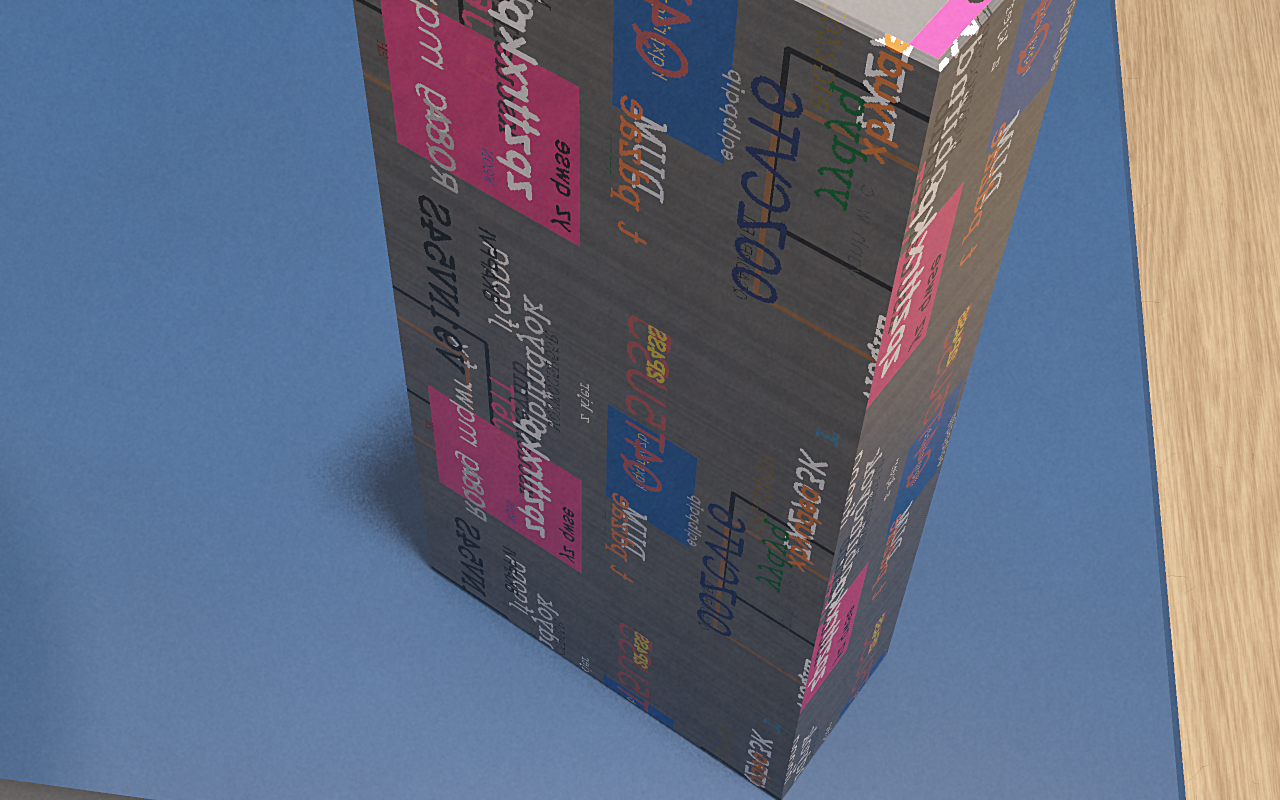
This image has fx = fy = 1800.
In camera coordinates, the spot at (491, 187) has a depth of 25.7 centimetres.
The distance from the camera to the spot at (1017, 155) is 23.8 centimetres.
In this image, the depth of the spot at (457, 299) is roughly 28.6 centimetres.
From the viewpoint, the spot at (1077, 364) is farther than the spot at (460, 330) by approximately 11.5 centimetres.
The depth of the spot at (563, 52) is 22.5 centimetres.
The direct distance between the spot at (491, 187) and the spot at (457, 299) works out to 3.3 centimetres.
A string stretched from the spot at (460, 330) to the spot at (1077, 364) would measure 17.2 centimetres.
Measured in 3D, the distance from the spot at (177, 55) to the spot at (563, 52) is 26.0 centimetres.
